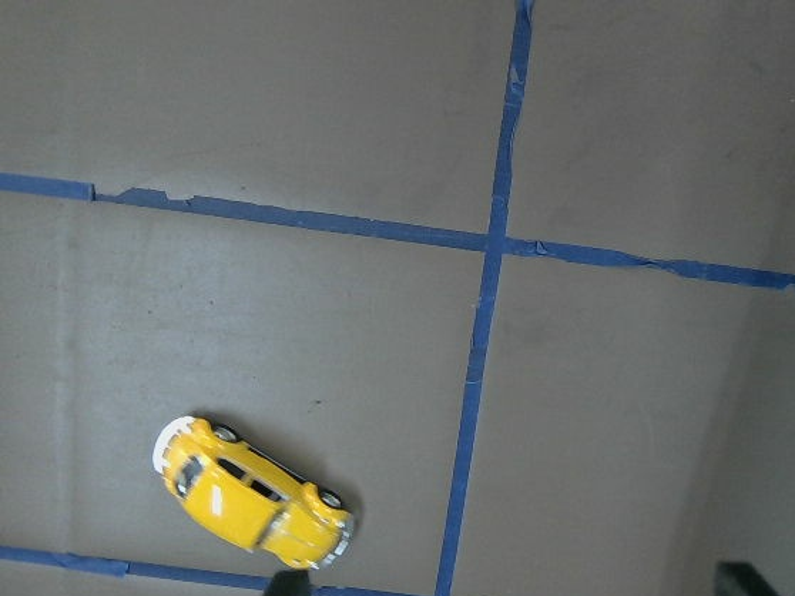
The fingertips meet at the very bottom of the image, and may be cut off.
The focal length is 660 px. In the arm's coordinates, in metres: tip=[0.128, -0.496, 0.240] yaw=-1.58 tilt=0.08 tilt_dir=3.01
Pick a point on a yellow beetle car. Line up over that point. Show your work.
Yellow beetle car: pixel (245, 498)
Going straight down, the gripper lands at: (483, 371)
Gap right in the picture ≈ -0.144 m
Gap up in the picture ≈ -0.071 m
Picture right, in the arm's axes = (cos(yaw), sin(yaw)) = (cos(-1.58), sin(-1.58)) = (-0.009, -1.000)
Picture up, in the arm's axes = (-sin(yaw), cos(yaw)) = (1.000, -0.009)
Move = gap right · picture right + gap up · picture up = -0.144 · (-0.009, -1.000) + (-0.071) · (1.000, -0.009) = (-0.070, 0.145) m
Goal = tip + move = (0.128, -0.496) + (-0.070, 0.145) = (0.058, -0.351) m
Length of the move = √((-0.070)² + 0.145²) = 0.161 m
Already lined up (within 0.02 m)? 0.161 ≥ 0.02, so no
